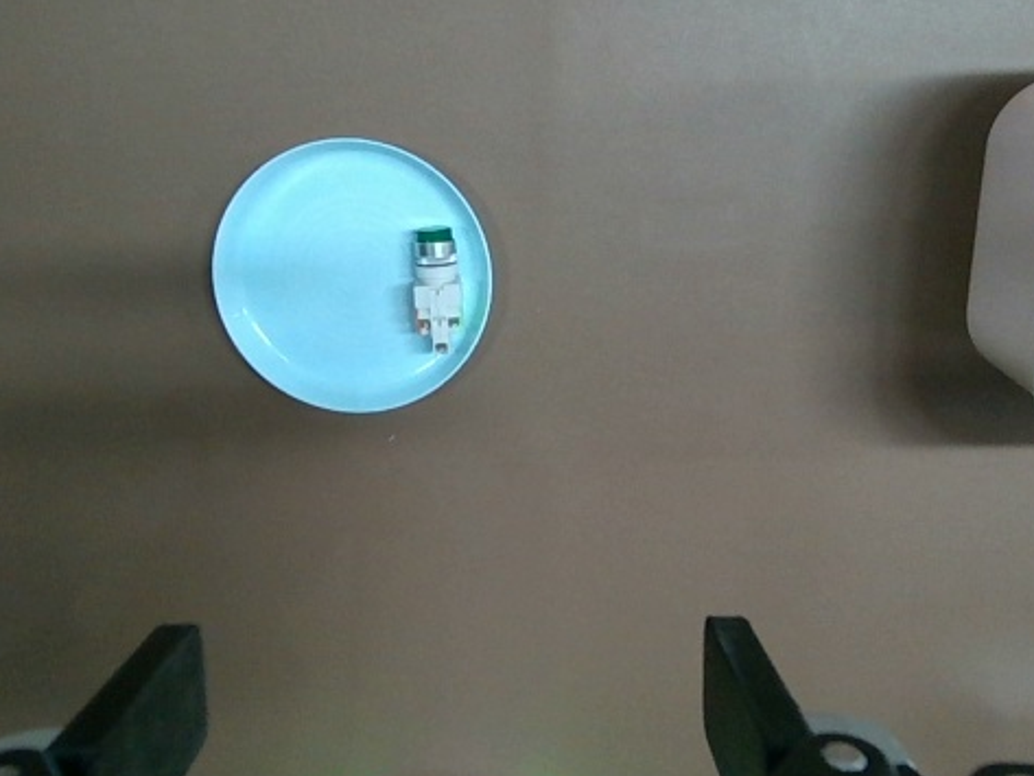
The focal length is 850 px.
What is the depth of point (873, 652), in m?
0.65
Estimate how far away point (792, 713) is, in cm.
11.7
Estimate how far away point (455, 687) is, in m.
0.65
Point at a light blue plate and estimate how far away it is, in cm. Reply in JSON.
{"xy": [313, 245], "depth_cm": 56.7}
